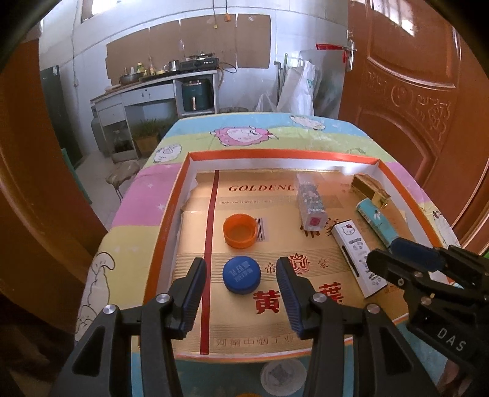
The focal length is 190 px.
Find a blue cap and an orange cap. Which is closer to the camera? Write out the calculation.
Blue cap: at (241, 273), depth ≈ 13.4 cm
Orange cap: at (240, 226), depth ≈ 17.0 cm
Compare the depths: 13.4 < 17.0
Answer: blue cap
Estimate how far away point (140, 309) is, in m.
0.070
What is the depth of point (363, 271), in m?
0.132
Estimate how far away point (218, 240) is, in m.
0.169
